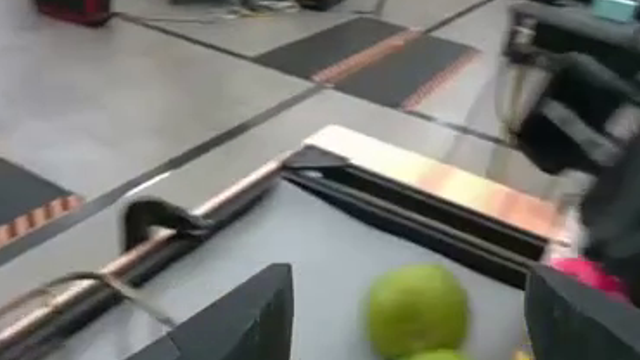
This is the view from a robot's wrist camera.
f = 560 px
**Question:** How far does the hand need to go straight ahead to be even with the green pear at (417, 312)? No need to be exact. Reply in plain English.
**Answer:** The approach-axis offset between the TCP and the green pear at (417, 312) is 24 cm.

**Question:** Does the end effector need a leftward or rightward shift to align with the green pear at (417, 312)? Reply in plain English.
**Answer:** With respect to the fingers, the green pear at (417, 312) is located on the right.

